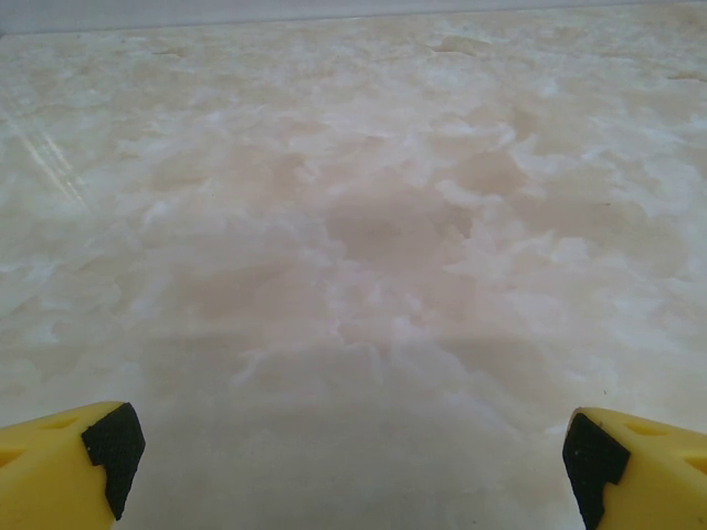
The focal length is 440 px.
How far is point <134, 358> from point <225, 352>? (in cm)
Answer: distance from point <134, 358> to point <225, 352> is roughly 3.7 cm
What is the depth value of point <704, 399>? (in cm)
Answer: Point <704, 399> is at a depth of 15.8 cm.
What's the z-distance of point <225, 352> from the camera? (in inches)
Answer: From the lens, point <225, 352> is about 6.9 in away.
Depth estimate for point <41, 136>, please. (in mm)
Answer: Looking through the camera, point <41, 136> is about 270 mm away.
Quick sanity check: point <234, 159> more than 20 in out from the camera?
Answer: No
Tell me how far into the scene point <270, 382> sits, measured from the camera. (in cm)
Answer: The camera is separated from point <270, 382> by 16.7 cm.
